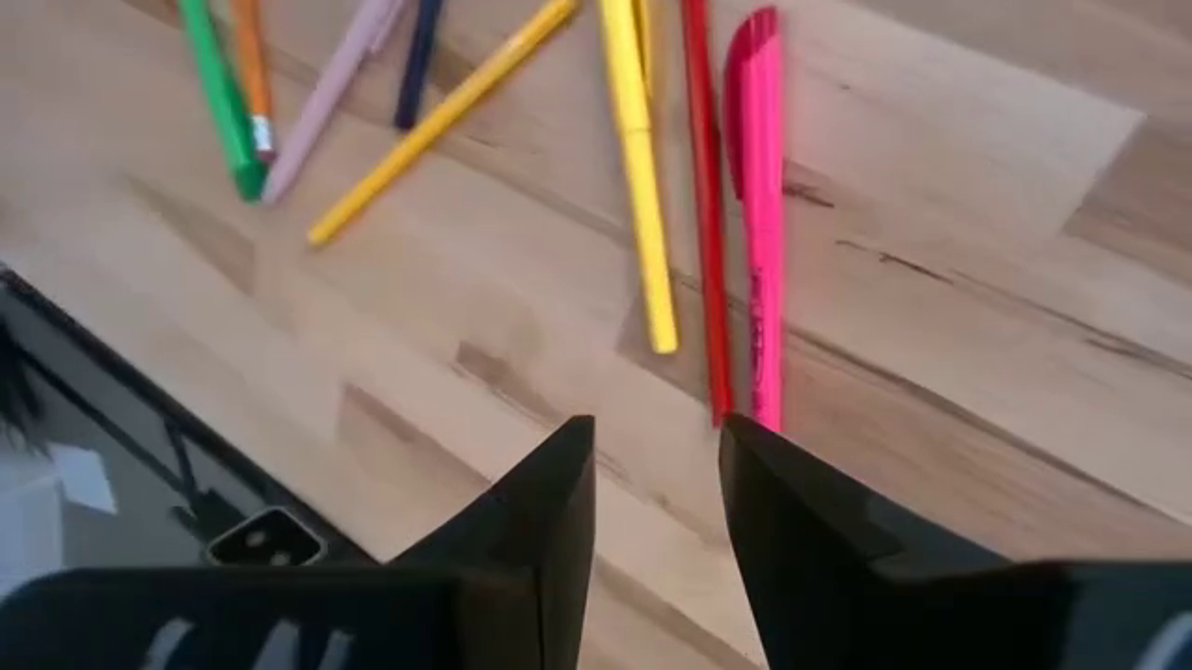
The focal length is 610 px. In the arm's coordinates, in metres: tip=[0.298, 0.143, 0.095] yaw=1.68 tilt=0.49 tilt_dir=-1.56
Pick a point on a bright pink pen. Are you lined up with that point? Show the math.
Bright pink pen: pixel (753, 205)
Spot straight below the gripper: (786, 310)
Error right in the picture ≈ -0.013 m
Error up in the picture ≈ 0.033 m
Picture right, in the arm's axes = (cos(yaw), sin(yaw)) = (cos(1.68), sin(1.68)) = (-0.109, 0.994)
Picture up, in the arm's axes = (-sin(yaw), cos(yaw)) = (-0.994, -0.109)
Move = error right · picture right + error up · picture up = -0.013 · (-0.109, 0.994) + 0.033 · (-0.994, -0.109) = (-0.031, -0.017) m
Target = tip + move = (0.298, 0.143) + (-0.031, -0.017) = (0.267, 0.126) m
Distance to move = √((-0.031)² + (-0.017)²) = 0.035 m
Lined up (within 0.02 m)? 0.035 ≥ 0.02, so no
